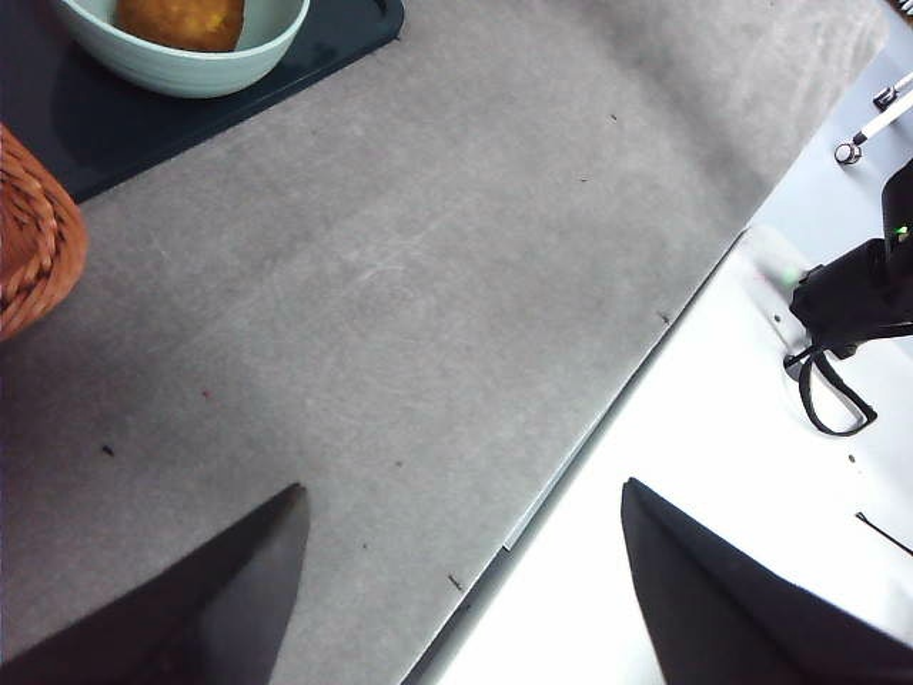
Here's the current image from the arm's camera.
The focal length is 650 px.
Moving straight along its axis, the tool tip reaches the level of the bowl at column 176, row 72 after 20.6 centimeters.
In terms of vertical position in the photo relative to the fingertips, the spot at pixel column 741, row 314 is further up.
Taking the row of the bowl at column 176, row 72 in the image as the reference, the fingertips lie below it.
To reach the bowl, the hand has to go left.
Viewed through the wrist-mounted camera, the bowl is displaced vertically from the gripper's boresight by 8.3 centimeters up.
